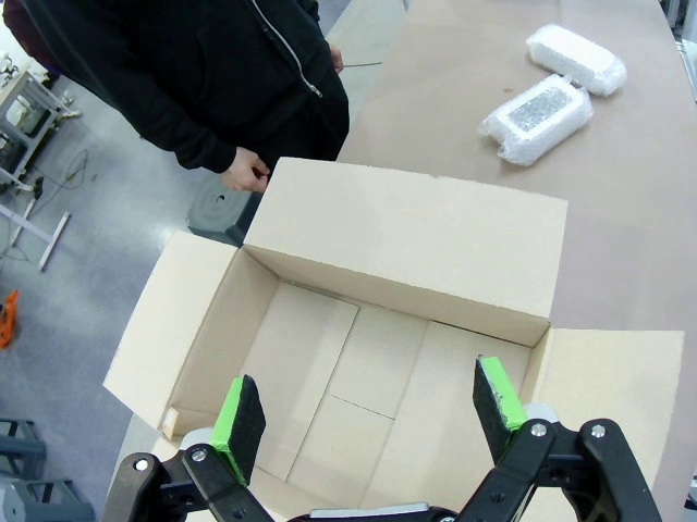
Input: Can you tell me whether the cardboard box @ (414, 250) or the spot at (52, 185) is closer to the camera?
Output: the cardboard box @ (414, 250)
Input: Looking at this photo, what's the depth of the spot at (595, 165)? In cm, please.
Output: about 46.7 centimetres
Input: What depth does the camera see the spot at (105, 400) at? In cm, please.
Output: about 168.6 centimetres
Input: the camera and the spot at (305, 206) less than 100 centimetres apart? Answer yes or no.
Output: yes
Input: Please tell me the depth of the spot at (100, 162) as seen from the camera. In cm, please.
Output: about 259.3 centimetres
